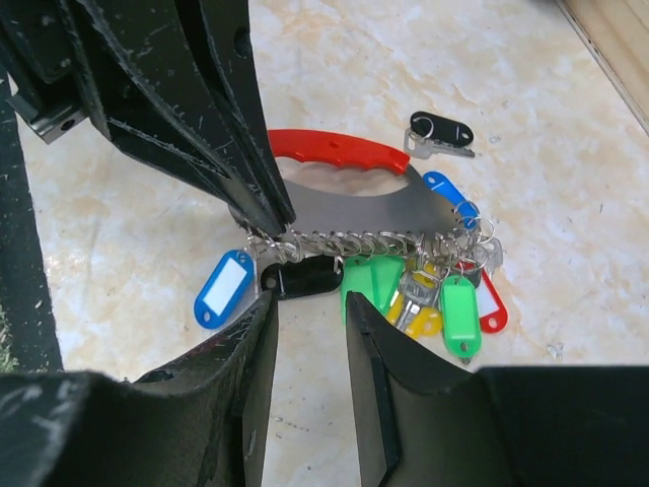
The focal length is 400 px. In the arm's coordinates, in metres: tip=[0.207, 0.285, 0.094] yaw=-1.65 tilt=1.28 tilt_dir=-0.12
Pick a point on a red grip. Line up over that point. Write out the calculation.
Red grip: at (316, 146)
Spot straight below the gripper: (294, 340)
Error right in the picture ≈ 0.007 m
Error up in the picture ≈ 0.109 m
Picture right, in the arm's axes = (cos(yaw), sin(yaw)) = (cos(-1.65), sin(-1.65)) = (-0.079, -0.997)
Picture up, in the arm's axes = (-sin(yaw), cos(yaw)) = (0.997, -0.079)
Move = error right * picture right + error up * picture up = 0.007 * (-0.079, -0.997) + 0.109 * (0.997, -0.079) = (0.108, -0.016) m
Target = tip + move = (0.207, 0.285) + (0.108, -0.016) = (0.315, 0.269) m
Length of the move = sqrt(0.108^2 + (-0.016)^2) = 0.109 m
Lined up to begin with (within 0.02 m)? 0.109 >= 0.02, so no
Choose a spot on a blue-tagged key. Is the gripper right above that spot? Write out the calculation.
Blue-tagged key: at (224, 289)
Spot straight below the gripper: (294, 340)
Error right in the picture ≈ -0.040 m
Error up in the picture ≈ 0.022 m
Picture right, in the arm's axes = (cos(yaw), sin(yaw)) = (cos(-1.65), sin(-1.65)) = (-0.079, -0.997)
Picture up, in the arm's axes = (-sin(yaw), cos(yaw)) = (0.997, -0.079)
Move = error right * picture right + error up * picture up = -0.040 * (-0.079, -0.997) + 0.022 * (0.997, -0.079) = (0.025, 0.038) m
Target = tip + move = (0.207, 0.285) + (0.025, 0.038) = (0.232, 0.323) m
Length of the move = sqrt(0.025^2 + 0.038^2) = 0.045 m
Lined up (within 0.02 m)? 0.045 >= 0.02, so no
